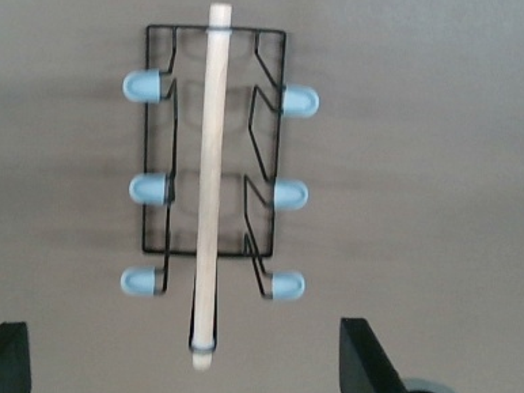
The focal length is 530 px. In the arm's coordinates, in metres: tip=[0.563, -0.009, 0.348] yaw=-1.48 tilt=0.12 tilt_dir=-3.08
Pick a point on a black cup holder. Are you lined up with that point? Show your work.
Black cup holder: at (173, 146)
Where the gripper would land: (205, 163)
Offset right in the picture: about -0.037 m
Offset up in the picture: about -0.025 m (measured parallel to the ground, though from here the point appears above the landing spot)
Picture right, in the arm's axes = (cos(yaw), sin(yaw)) = (cos(-1.48), sin(-1.48)) = (0.091, -0.996)
Picture up, in the arm's axes = (-sin(yaw), cos(yaw)) = (0.996, 0.091)
Move = offset right * picture right + offset up * picture up = -0.037 * (0.091, -0.996) + (-0.025) * (0.996, 0.091) = (-0.028, 0.035) m
New position = tip + move = (0.563, -0.009) + (-0.028, 0.035) = (0.535, 0.026) m
Length of the move = sqrt((-0.028)^2 + 0.035^2) = 0.045 m
Lined up (within 0.02 m)? 0.045 >= 0.02, so no
